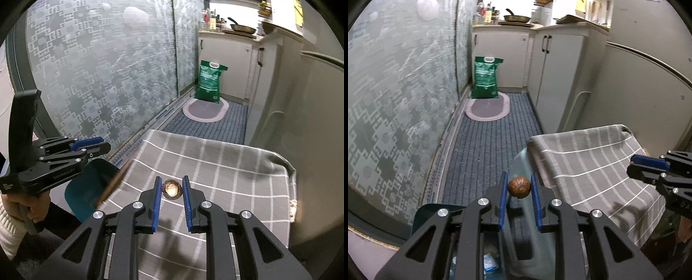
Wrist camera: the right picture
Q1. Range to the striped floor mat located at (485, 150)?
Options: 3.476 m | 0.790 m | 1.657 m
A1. 0.790 m

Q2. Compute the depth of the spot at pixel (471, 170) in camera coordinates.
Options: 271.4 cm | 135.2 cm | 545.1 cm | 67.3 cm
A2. 67.3 cm

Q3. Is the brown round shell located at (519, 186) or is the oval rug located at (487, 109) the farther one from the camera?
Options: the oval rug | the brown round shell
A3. the oval rug

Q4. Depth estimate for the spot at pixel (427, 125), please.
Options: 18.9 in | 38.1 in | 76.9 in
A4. 18.9 in

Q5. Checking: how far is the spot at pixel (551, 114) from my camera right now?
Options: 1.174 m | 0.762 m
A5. 0.762 m

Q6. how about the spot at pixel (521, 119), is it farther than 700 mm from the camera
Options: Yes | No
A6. Yes

